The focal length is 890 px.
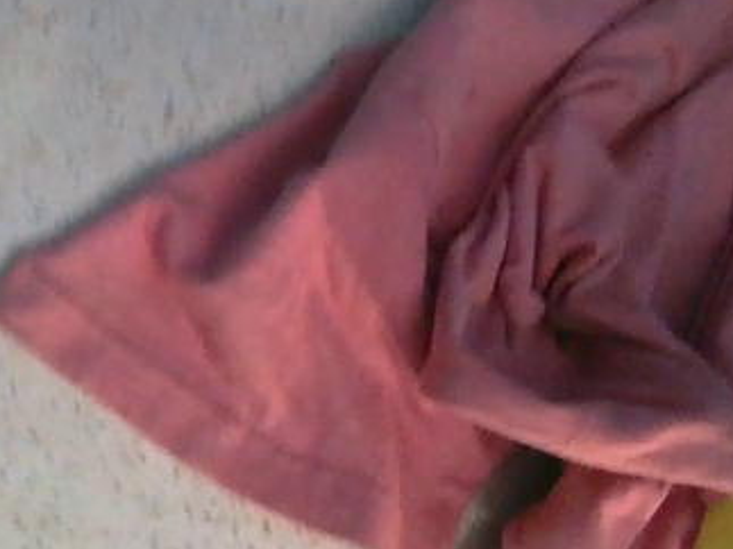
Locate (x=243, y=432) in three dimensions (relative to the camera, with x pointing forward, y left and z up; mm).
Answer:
(291, 41, -51)

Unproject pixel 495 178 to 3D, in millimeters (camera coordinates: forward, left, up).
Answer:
(353, -50, 38)

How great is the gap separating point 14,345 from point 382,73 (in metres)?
0.16

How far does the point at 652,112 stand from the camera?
41.9 cm

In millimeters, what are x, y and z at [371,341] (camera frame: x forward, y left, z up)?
(323, -1, -24)

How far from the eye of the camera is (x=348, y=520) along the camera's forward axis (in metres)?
0.31

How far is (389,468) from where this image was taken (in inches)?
12.77

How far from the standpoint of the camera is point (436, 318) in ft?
1.03

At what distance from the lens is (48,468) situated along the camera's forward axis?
0.26m

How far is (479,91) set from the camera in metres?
0.35

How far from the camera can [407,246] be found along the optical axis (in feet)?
1.04

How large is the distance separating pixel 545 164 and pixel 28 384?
0.21m

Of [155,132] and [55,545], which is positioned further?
[155,132]

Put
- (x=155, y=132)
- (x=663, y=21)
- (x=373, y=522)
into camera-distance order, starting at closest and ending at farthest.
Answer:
(x=155, y=132) → (x=373, y=522) → (x=663, y=21)

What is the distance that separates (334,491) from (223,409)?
5.2 cm

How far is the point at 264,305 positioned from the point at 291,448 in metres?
0.05

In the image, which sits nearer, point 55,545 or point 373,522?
point 55,545

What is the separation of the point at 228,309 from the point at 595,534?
0.488 feet

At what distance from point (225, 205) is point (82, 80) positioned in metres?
0.06

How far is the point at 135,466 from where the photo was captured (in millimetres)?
276

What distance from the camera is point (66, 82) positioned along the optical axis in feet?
0.89

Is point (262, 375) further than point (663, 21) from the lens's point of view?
No

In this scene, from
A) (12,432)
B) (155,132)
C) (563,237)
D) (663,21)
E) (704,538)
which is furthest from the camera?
(663,21)
